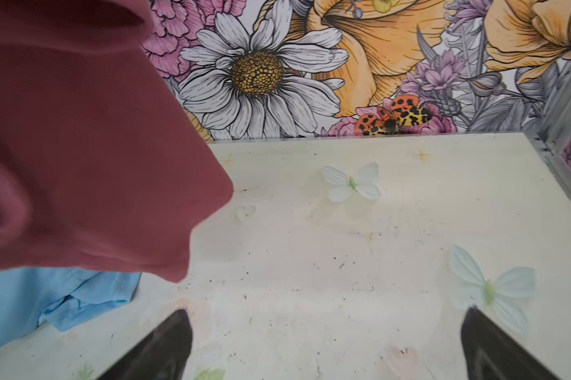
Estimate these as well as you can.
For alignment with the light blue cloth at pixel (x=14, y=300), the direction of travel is left.
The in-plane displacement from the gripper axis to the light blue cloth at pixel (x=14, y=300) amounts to 36.5 cm left and 18.8 cm down.
